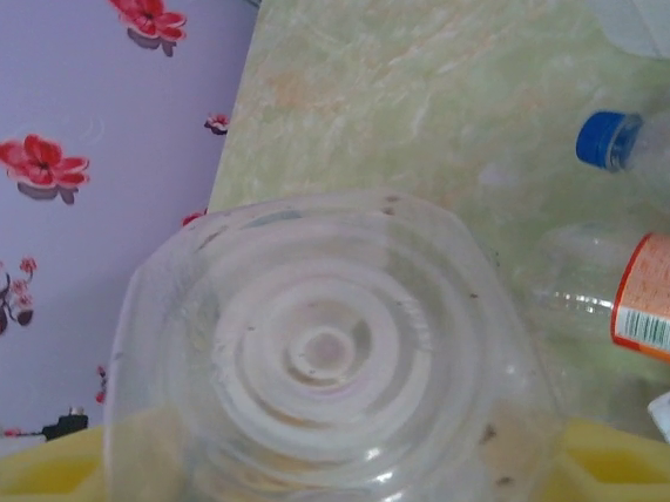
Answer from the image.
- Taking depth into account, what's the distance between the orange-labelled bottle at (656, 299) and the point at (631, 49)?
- 16.6 cm
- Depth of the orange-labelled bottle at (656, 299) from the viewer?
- 19.8 cm
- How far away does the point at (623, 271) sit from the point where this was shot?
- 20.9 cm
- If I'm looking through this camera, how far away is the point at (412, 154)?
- 40.2 cm
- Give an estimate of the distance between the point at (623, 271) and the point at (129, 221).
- 66.9 cm
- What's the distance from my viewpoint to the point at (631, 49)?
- 27.4 cm
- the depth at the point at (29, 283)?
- 62.8 cm
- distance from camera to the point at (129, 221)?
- 70.0 cm
